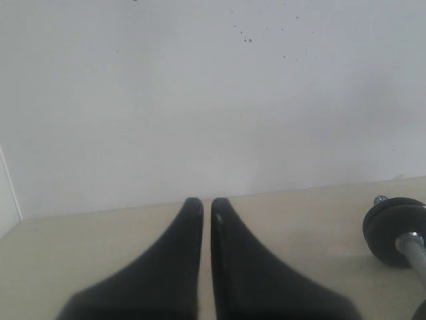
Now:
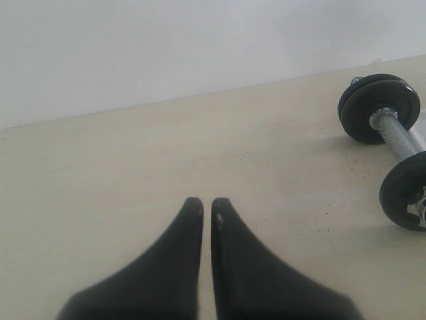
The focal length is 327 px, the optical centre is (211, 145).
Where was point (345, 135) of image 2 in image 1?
[370, 255]
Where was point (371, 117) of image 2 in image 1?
[397, 240]
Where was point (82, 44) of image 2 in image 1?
[123, 143]
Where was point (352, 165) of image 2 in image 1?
[380, 290]
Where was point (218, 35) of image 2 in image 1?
[245, 143]
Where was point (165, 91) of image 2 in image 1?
[191, 190]
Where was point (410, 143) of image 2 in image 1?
out of view
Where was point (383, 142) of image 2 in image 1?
[410, 267]
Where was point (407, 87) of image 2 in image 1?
out of view
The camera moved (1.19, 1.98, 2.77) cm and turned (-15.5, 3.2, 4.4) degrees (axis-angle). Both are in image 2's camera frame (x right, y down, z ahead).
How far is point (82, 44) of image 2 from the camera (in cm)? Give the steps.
Same point in image 1: (123, 143)
Lens distortion: small
Corrected for the turn = (123, 143) rotated by (15.5, -3.2, -4.4) degrees = (96, 59)
Disparity in y = 59 − 44 = 15 px
Pixels from centre = 59 − 145 = -86 px
Depth = (focal length × move down − pixels from centre × move ahead) ÷ disparity = (327 × 1.98 − (-86) × 2.77) ÷ 15 = (647.46 − (-238.22)) ÷ 15 = 885.68 ÷ 15 = 59.0 cm
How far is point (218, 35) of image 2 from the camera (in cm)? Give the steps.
Same point in image 1: (245, 143)
Lens distortion: small
Corrected for the turn = (245, 143) rotated by (15.5, -3.2, -4.4) degrees = (224, 50)
Disparity in y = 50 − 35 = 15 px
Pixels from centre = 50 − 145 = -95 px
Depth = (focal length × move down − pixels from centre × move ahead) ÷ disparity = (327 × 1.98 − (-95) × 2.77) ÷ 15 = (647.46 − (-263.15)) ÷ 15 = 910.61 ÷ 15 = 60.7 cm
